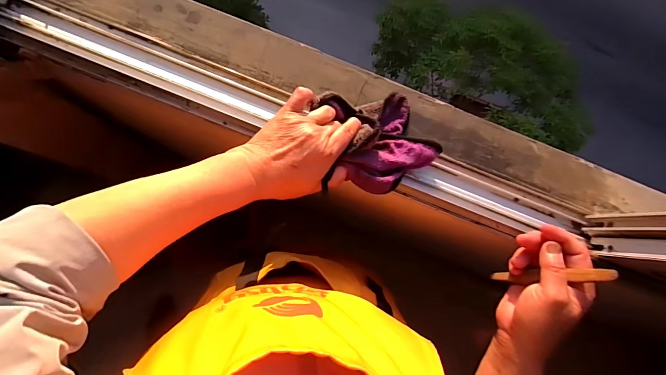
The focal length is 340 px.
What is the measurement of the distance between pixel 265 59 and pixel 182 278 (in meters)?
0.827

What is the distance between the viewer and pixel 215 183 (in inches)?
13.06

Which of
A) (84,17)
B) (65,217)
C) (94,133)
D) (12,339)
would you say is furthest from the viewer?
(94,133)

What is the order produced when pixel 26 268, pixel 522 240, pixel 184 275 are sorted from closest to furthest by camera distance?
pixel 26 268 < pixel 522 240 < pixel 184 275

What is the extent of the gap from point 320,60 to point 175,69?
193mm

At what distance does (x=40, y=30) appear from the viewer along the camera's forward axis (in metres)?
0.431

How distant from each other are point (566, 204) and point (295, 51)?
0.424 meters

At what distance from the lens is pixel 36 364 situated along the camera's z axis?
200 mm

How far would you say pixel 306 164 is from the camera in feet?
1.204

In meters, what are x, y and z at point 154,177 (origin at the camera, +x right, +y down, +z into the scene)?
(-0.163, -0.009, 0.313)

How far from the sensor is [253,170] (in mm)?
350

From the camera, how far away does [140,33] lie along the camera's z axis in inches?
17.77

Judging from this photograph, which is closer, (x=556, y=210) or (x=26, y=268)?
(x=26, y=268)

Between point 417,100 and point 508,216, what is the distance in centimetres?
19.9

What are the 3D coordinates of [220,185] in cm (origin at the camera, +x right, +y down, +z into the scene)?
(-10.9, -0.2, 33.4)

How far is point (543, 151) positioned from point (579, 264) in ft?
0.574

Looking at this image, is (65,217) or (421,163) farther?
(421,163)

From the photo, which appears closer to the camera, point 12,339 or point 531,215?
point 12,339

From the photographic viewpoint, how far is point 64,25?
443 millimetres

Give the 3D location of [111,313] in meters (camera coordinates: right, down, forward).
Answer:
(-0.590, 0.336, 0.914)

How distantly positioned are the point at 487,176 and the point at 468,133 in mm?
67

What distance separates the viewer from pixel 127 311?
944mm

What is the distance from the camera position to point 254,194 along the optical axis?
1.170 ft
